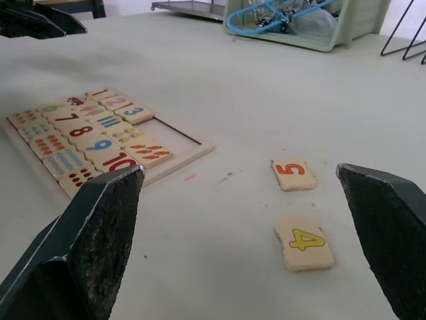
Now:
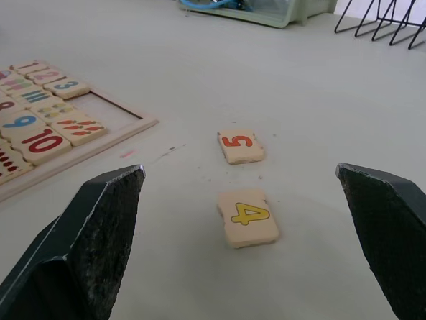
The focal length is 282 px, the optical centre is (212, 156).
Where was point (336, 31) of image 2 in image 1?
[383, 53]
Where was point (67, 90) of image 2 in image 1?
[135, 116]
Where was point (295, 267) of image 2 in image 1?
[350, 293]
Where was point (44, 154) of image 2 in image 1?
hidden
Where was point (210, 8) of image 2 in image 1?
[256, 33]
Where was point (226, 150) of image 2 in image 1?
[280, 177]
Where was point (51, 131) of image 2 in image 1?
[125, 155]
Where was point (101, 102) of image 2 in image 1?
[164, 127]
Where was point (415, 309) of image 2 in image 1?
on the gripper
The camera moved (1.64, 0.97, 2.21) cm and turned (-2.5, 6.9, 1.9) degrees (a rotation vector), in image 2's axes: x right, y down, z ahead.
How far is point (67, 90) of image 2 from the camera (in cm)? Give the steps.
In image 1: (135, 116)
Lens distortion: small
Without the rotation = (135, 116) rotated by (2.5, -6.9, -1.9) degrees = (95, 105)
Parallax in x = 95 - 67 = 28 px
Pixels from centre = 95 - 212 = -117 px
Depth = (focal length * move right - pixels from centre * move ahead) / parallax = (282 * 1.64 - (-117) * 2.21) / 28 = (462.48 - (-258.57)) / 28 = 721.05 / 28 = 25.8 cm
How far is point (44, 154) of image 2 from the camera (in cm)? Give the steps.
In image 1: hidden, so can't triangulate
Depth by eye: about 18.0 cm
